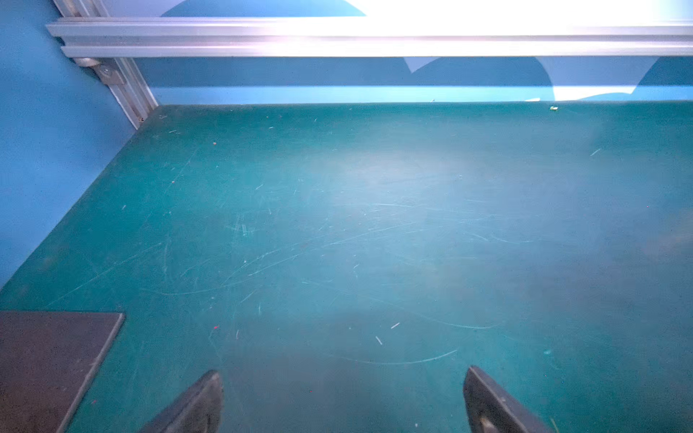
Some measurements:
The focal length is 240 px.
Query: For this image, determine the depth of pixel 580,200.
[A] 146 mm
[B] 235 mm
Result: B
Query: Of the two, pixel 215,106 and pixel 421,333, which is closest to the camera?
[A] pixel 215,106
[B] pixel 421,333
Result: B
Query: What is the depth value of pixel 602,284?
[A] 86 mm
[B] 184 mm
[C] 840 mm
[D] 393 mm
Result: B
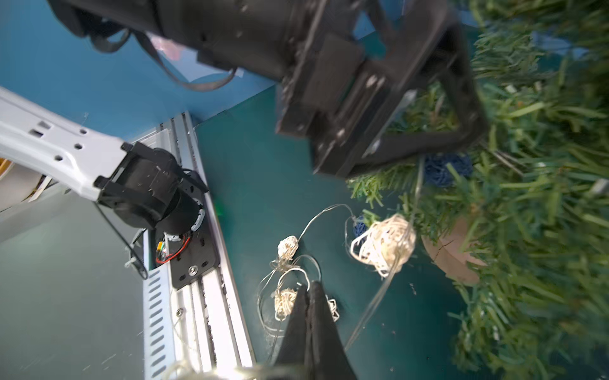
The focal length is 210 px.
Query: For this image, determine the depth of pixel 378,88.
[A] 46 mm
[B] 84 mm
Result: B
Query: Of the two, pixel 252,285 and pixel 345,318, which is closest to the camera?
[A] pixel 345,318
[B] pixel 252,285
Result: A
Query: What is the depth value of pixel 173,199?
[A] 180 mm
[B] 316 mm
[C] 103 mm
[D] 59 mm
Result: B
